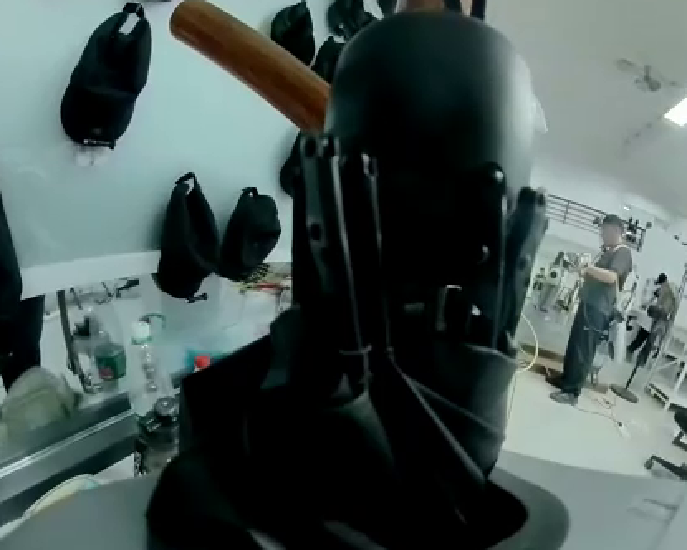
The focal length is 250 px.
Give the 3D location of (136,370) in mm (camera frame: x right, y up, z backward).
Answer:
(-385, -157, -370)

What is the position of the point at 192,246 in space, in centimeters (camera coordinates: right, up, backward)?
(-31.4, 6.8, -49.4)

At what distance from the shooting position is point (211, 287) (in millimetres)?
789

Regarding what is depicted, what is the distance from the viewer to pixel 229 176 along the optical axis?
0.613 meters

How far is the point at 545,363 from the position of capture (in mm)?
2113

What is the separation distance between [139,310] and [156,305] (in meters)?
0.051

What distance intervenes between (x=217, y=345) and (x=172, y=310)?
237 mm

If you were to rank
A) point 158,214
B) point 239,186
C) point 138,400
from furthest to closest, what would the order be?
point 239,186 > point 158,214 > point 138,400

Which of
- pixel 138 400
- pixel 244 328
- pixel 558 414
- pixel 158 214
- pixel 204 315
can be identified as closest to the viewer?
pixel 138 400

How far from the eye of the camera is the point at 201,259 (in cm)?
51.3

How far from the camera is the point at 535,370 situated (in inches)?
80.87

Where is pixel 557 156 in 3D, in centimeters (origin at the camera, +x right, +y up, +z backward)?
(300.9, 186.6, -282.7)

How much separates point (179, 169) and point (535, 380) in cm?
284.6

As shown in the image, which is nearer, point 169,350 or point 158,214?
point 158,214

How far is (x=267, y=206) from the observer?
0.675 m

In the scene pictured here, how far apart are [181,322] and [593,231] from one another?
5893mm

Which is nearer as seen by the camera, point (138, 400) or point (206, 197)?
point (138, 400)

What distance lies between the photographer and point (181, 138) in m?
0.478

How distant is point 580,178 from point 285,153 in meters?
4.614

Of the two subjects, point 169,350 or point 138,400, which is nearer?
point 138,400

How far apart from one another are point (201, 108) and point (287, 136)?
294mm

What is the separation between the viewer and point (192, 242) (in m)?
0.496

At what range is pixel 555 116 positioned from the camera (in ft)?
7.235
